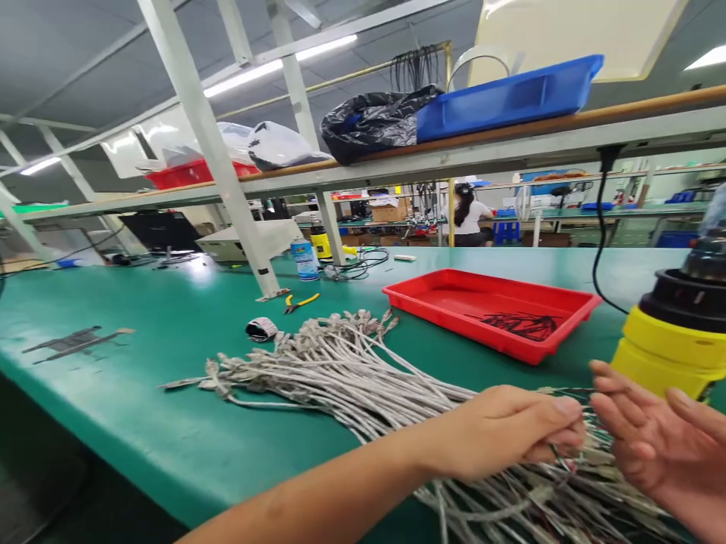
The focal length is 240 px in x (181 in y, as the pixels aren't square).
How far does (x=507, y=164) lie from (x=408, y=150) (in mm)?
323

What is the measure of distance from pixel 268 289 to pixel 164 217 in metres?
1.410

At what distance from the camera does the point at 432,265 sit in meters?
1.212

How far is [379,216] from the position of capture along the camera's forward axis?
3388 mm

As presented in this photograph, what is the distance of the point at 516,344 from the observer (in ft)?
1.024

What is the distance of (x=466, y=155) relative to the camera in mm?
362

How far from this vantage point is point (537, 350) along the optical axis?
11.64 inches

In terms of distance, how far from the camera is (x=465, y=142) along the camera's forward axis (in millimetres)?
348

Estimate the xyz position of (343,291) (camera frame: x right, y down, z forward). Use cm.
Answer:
(-6.7, 9.6, 88.2)

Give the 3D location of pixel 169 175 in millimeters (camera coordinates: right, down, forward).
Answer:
(-577, -390, 798)

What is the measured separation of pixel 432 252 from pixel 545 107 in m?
1.038

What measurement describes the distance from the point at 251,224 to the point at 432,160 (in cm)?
52.1

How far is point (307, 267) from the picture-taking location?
2.936ft

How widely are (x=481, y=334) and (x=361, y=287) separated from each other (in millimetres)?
562

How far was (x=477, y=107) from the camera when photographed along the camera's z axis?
31.2 centimetres

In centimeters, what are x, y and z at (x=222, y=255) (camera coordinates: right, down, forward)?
(-84.7, -13.5, 158.2)

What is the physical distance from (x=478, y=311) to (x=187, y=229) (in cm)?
185.7

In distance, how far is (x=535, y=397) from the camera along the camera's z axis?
0.477ft
